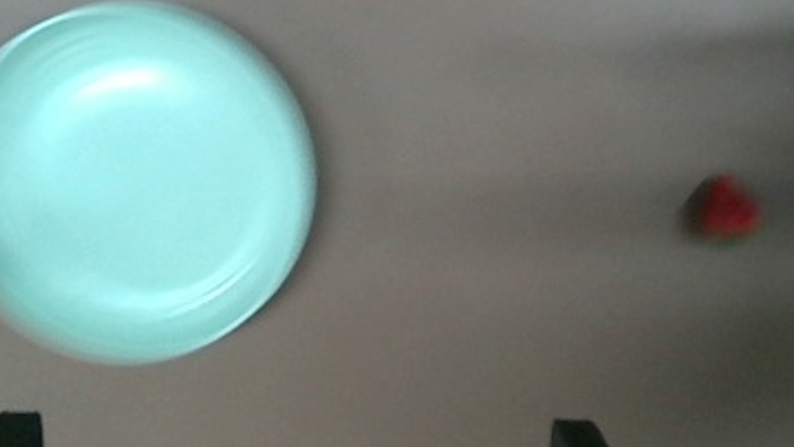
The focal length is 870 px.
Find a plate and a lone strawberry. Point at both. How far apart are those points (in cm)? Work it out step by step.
Plate: at (127, 181), depth ≈ 49.2 cm
Lone strawberry: at (721, 210), depth ≈ 49.1 cm
Offset in the image plane ≈ 34.0 cm
Depth offset = 49.2 − 49.1 = 0.1 cm
Distance = √(offset in the image plane² + depth offset²) = √(34.0² + 0.1²) = 34.0 cm
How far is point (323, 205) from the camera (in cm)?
49.8
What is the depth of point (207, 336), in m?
0.487
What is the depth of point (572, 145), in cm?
49.2
